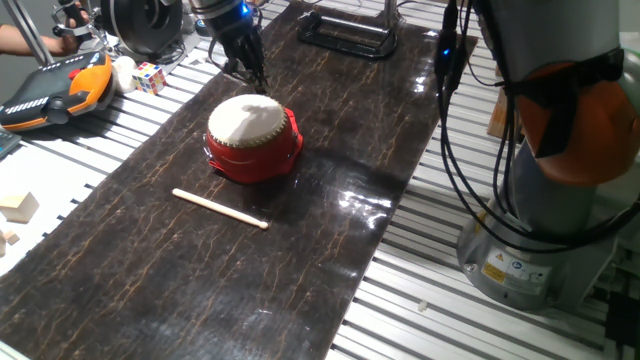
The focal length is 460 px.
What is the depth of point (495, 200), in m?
0.704
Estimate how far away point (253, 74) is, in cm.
80.1
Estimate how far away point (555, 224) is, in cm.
65.0
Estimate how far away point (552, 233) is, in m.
0.652
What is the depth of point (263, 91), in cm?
83.8
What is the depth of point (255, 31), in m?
0.814
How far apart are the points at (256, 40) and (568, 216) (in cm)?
57.8
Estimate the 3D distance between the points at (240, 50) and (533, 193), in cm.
50.8
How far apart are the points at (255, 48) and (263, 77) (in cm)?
5.8
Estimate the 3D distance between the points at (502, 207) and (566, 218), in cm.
8.6
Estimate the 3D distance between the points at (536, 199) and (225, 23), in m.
0.534
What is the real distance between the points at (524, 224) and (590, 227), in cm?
9.1
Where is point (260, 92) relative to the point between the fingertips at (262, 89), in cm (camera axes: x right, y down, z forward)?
-0.2, 0.9, -1.7
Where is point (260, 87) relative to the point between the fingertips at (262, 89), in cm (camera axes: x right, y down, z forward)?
-0.1, 0.0, -1.9
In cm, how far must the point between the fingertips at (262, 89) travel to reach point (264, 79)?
2.1
